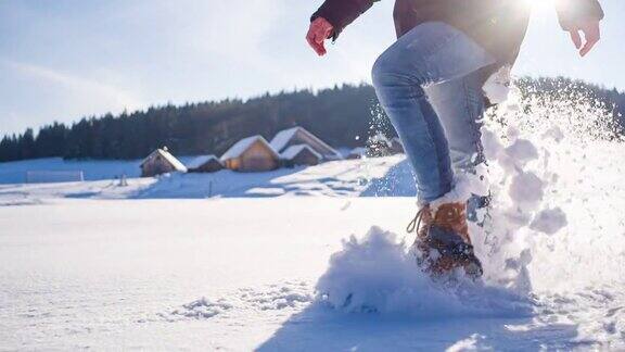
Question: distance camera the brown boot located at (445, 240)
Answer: Roughly 225.0 cm.

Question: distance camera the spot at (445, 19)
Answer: Roughly 240.8 cm.

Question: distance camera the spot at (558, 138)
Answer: Roughly 267.5 cm.

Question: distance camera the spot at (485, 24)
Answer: Roughly 242.5 cm.

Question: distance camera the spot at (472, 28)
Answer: Roughly 241.7 cm.

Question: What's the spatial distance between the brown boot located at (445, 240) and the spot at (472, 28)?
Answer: It comes to 75.1 cm.

